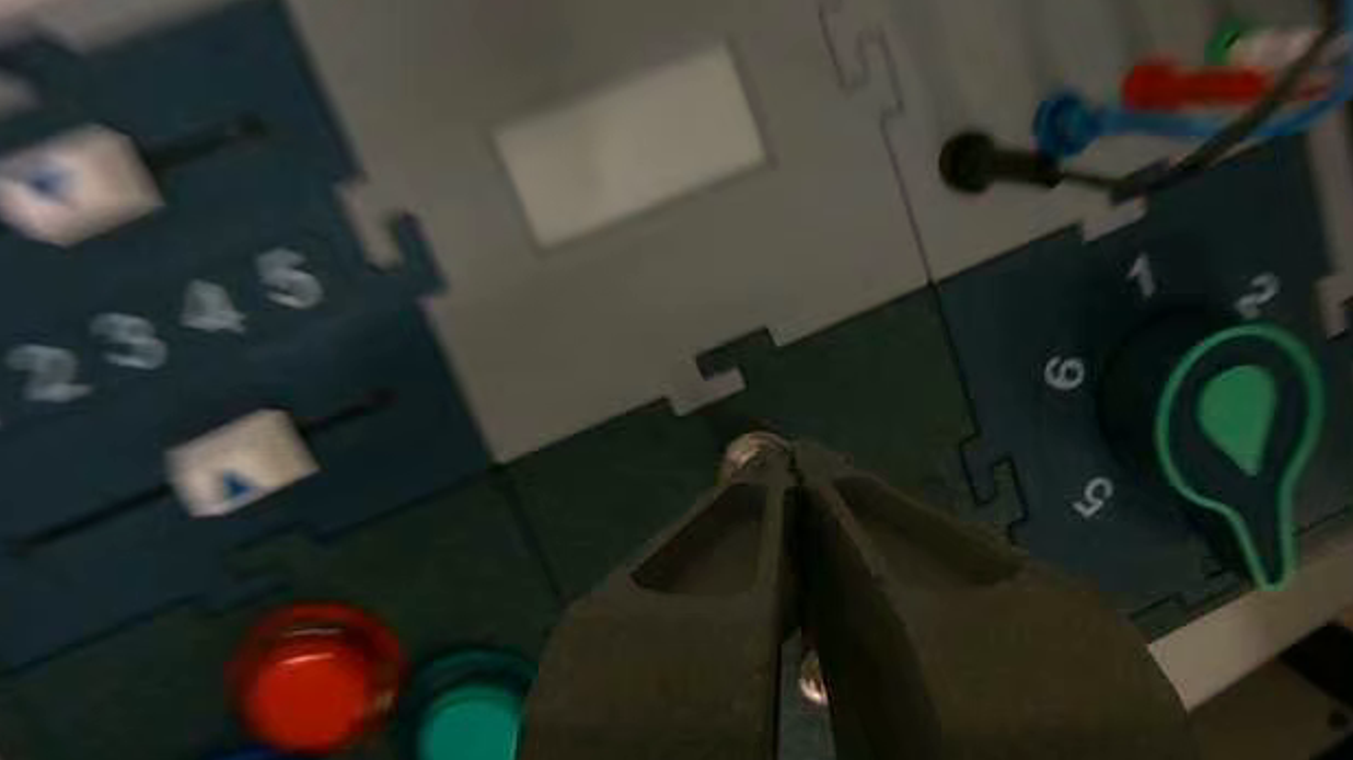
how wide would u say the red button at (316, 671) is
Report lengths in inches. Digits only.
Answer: 1.2
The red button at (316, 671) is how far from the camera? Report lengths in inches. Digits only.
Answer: 7.2
